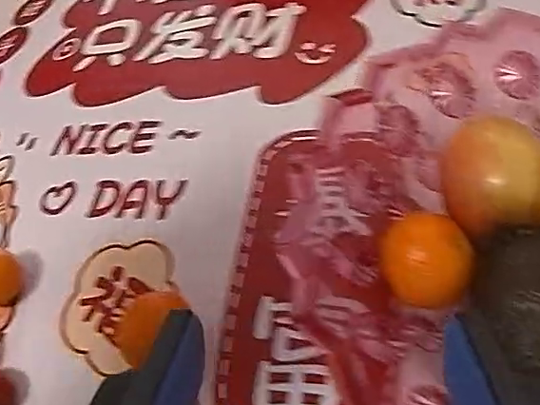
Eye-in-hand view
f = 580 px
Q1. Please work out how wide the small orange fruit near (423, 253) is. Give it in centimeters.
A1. 4.2

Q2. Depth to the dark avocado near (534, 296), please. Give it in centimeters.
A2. 23.2

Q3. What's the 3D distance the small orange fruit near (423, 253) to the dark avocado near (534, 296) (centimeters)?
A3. 5.3

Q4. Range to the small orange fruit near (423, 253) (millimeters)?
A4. 253

